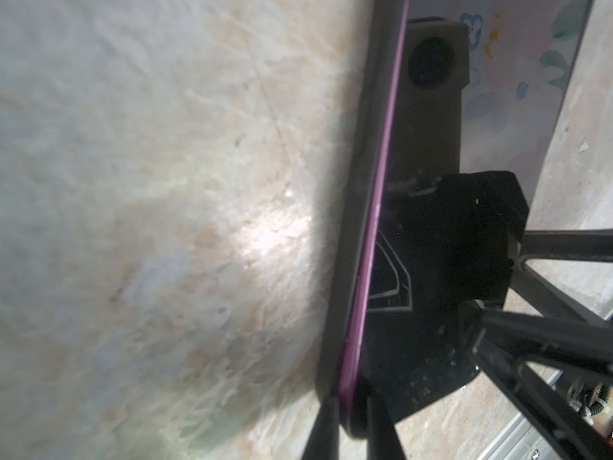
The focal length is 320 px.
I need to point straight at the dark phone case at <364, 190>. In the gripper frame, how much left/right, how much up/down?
0.5 centimeters right, 5.8 centimeters up
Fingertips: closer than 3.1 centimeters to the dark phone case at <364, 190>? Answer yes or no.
no
